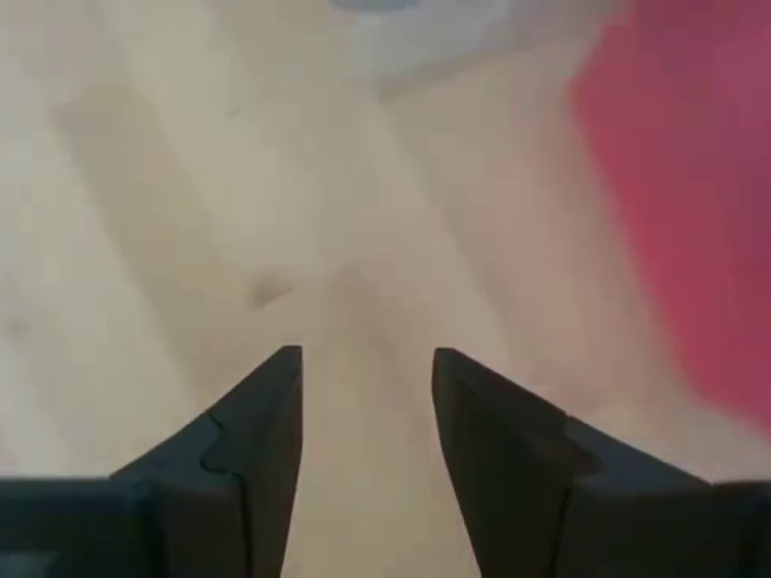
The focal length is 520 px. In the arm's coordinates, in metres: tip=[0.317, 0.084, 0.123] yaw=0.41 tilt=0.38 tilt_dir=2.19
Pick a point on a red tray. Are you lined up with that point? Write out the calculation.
Red tray: pixel (717, 201)
Spot straight below the gripper: (374, 332)
Offset right in the picture ≈ 0.150 m
Offset up in the picture ≈ 0.058 m
Picture right, in the arm's axes = (cos(yaw), sin(yaw)) = (cos(0.41), sin(0.41)) = (0.917, 0.399)
Picture up, in the arm's axes = (-sin(yaw), cos(yaw)) = (-0.399, 0.917)
Move = offset right × picture right + offset up × picture up = 0.150 × (0.917, 0.399) + 0.058 × (-0.399, 0.917) = (0.114, 0.113) m
Goal = tip + move = (0.317, 0.084) + (0.114, 0.113) = (0.431, 0.197) m
Length of the move = √(0.114² + 0.113²) = 0.161 m
Lined up (within 0.02 m)? 0.161 ≥ 0.02, so no
